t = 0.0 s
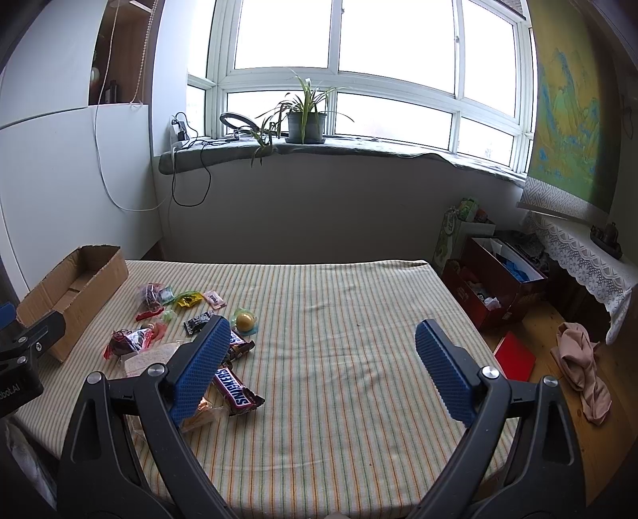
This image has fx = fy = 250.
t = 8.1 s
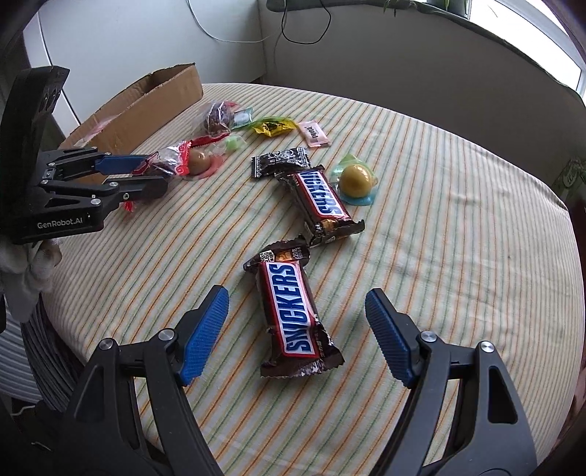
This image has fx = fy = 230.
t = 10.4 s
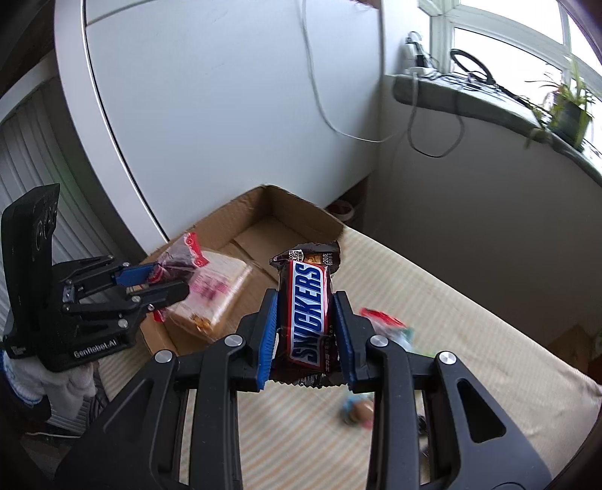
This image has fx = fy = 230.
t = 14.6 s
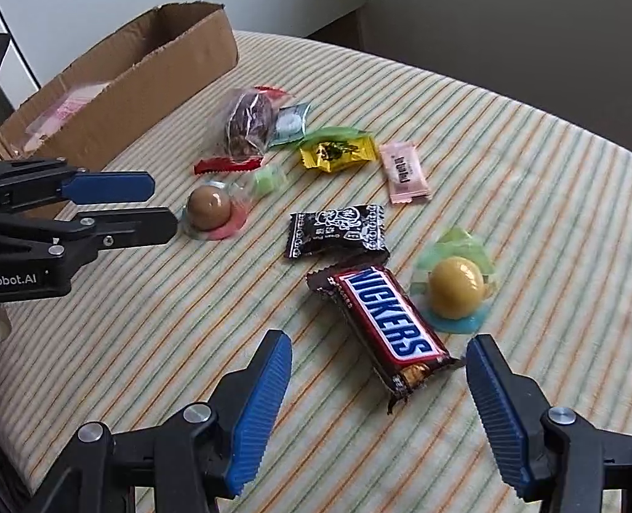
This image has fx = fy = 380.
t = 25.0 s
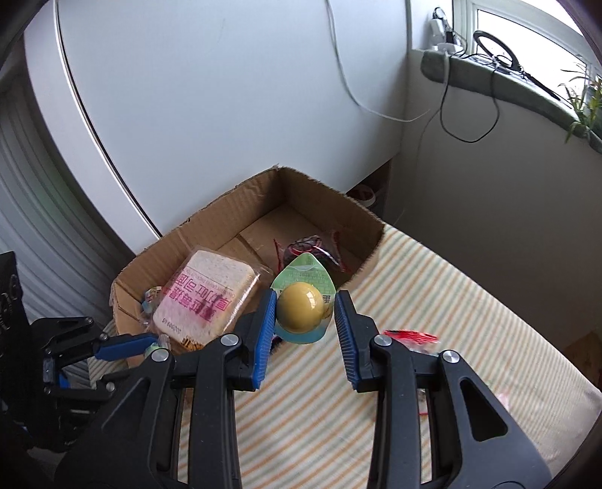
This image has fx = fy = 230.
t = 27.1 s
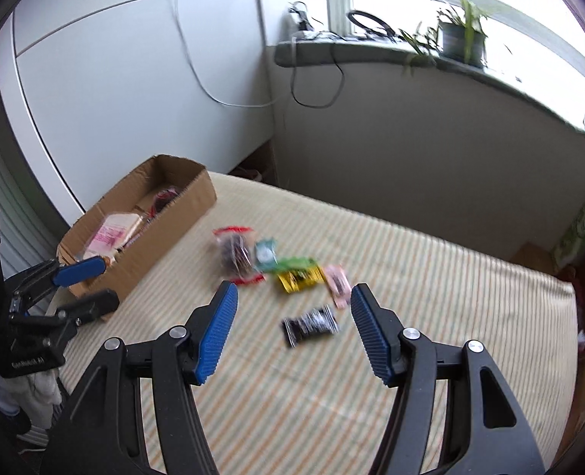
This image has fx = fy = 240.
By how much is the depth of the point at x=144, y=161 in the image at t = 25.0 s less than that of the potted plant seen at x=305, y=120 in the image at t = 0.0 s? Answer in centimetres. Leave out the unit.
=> 50.9
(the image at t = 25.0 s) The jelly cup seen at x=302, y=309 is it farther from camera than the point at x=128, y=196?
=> no
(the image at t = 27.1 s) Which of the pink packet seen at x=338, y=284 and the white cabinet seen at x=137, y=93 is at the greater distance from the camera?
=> white cabinet
